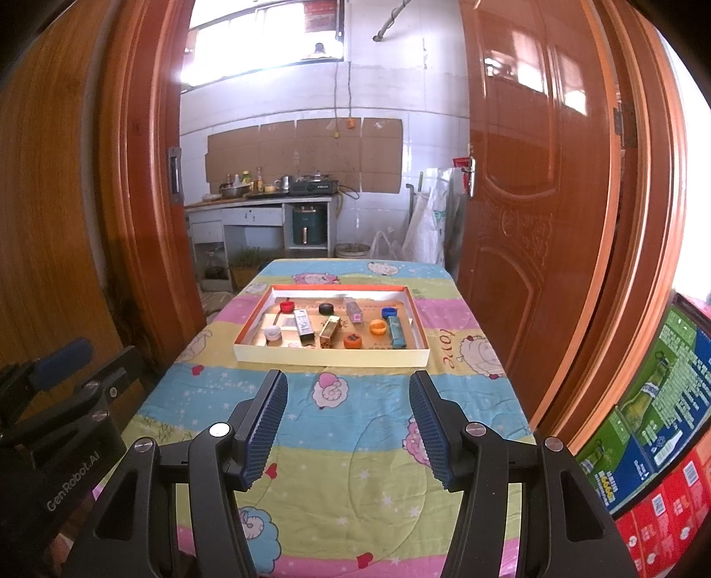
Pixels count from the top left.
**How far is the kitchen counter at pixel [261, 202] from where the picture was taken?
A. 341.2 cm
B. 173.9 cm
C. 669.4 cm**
B

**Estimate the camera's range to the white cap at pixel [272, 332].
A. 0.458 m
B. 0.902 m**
A

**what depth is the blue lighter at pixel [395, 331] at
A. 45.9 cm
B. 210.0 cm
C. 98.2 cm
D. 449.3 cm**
A

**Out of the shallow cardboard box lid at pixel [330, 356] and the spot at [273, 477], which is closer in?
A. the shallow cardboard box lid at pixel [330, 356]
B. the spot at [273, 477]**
B

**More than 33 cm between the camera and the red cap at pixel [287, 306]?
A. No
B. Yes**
B

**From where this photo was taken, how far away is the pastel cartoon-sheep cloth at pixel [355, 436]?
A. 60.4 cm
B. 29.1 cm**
B

